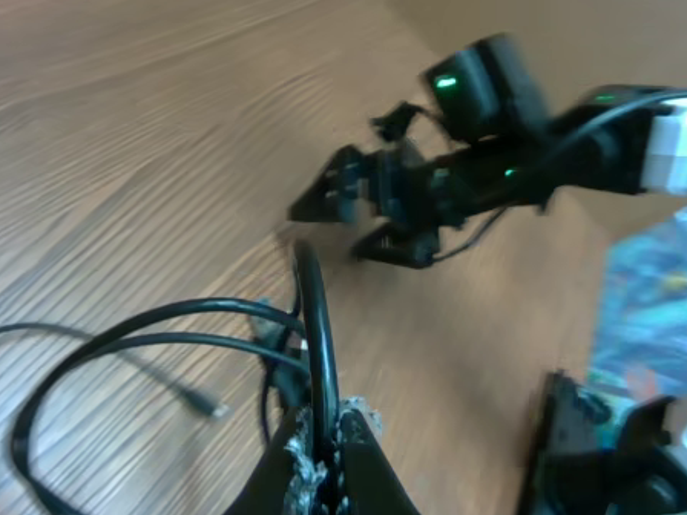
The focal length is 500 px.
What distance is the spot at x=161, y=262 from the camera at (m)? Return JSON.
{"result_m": 0.410}

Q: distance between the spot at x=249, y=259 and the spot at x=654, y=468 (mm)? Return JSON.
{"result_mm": 377}

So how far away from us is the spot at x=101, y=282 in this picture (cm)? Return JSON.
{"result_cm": 37.6}

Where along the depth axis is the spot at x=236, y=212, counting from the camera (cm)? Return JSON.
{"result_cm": 47.7}

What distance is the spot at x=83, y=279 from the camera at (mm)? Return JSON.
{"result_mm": 369}

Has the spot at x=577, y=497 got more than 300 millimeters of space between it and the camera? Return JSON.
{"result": true}

